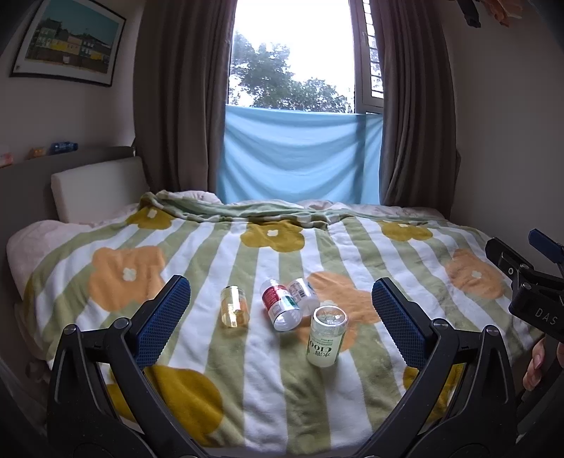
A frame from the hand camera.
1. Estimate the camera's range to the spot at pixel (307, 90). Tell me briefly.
Maybe 125.3 cm.
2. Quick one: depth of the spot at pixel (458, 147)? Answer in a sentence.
It's about 106.2 cm away.
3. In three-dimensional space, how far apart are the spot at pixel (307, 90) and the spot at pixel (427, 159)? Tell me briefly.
Just about 91.8 cm.
